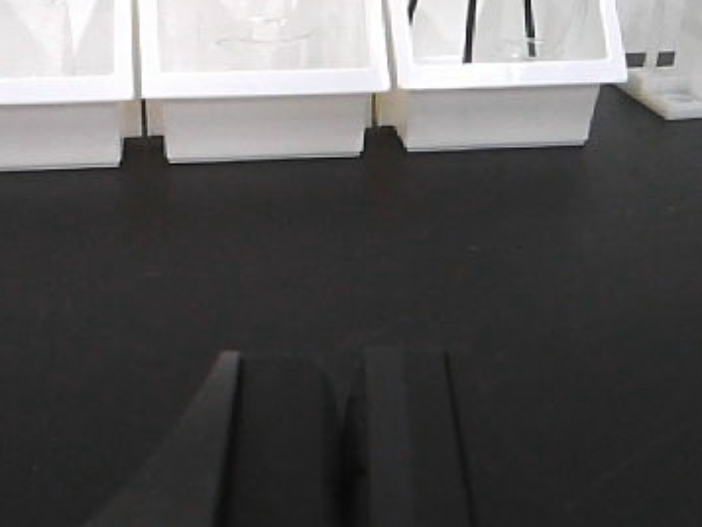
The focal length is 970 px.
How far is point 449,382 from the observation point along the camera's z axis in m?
0.107

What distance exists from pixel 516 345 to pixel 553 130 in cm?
24.8

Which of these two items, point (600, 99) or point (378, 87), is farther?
point (600, 99)

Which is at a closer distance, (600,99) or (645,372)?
(645,372)

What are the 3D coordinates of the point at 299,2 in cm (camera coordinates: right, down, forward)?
(-4.0, -20.4, 74.8)

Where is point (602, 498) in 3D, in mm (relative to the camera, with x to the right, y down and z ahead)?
(92, 85, 368)

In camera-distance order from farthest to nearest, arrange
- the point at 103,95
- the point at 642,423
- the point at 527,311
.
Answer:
the point at 103,95, the point at 527,311, the point at 642,423

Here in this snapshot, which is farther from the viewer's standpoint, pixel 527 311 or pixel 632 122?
pixel 632 122

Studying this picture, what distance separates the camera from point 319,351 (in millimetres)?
444

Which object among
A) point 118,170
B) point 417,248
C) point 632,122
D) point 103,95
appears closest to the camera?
point 417,248

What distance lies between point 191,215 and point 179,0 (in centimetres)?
19.0

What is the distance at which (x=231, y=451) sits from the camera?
0.312ft

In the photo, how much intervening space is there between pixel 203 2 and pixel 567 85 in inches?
10.32

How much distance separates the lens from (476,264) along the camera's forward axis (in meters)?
0.520

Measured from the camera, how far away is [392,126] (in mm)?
686

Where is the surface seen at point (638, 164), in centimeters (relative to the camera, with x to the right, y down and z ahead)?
(19.0, -6.6, 64.3)

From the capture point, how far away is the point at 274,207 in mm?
571

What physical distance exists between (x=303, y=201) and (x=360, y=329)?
0.459 ft

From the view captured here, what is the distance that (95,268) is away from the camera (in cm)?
50.4

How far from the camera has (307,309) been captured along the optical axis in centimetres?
47.5

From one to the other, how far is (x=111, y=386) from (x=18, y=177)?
0.233 metres

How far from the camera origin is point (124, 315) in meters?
0.466
